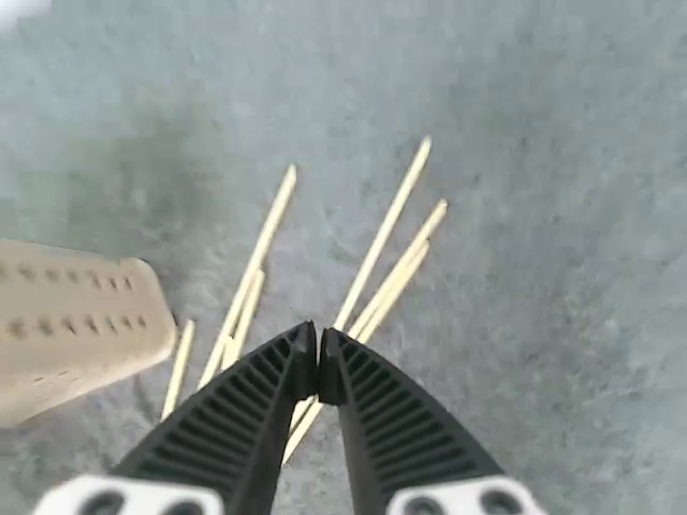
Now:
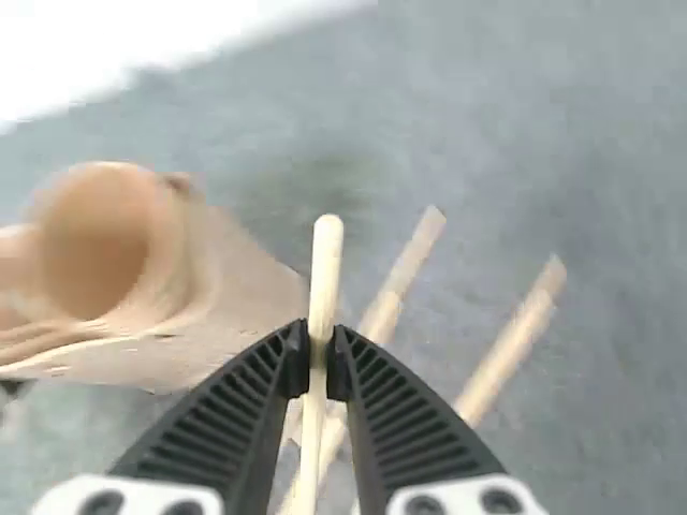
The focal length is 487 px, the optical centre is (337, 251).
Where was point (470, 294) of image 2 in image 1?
[341, 253]
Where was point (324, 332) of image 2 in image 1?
moved
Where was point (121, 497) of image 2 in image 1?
on the gripper
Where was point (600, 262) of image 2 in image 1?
[467, 193]
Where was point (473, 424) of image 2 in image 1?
hidden
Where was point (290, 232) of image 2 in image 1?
[130, 216]
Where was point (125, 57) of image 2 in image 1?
out of view
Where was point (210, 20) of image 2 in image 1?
out of view
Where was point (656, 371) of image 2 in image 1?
[533, 300]
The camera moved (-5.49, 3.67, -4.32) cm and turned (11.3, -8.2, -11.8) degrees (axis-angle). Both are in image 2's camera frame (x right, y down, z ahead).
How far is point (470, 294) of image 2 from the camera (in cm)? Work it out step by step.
Match in image 1: (341, 253)
Lens distortion: small
With the camera's turn undone = (341, 253) rotated by (-11.3, 8.2, 11.8) degrees = (401, 359)
Disparity in x = 401 - 470 = -69 px
Pixels from centre = 401 - 337 = 64 px
Depth = (focal length * move right - pixels from centre * move ahead) / disparity = (487 * (-5.49) - 64 * (-4.32)) / (-69) = (-2673.63 - (-276.48)) / (-69) = -2397.15 / (-69) = 34.7 cm
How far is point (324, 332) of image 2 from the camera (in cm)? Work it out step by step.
Match in image 1: it moved, so can't triangulate
Estimated depth ~ 12.7 cm
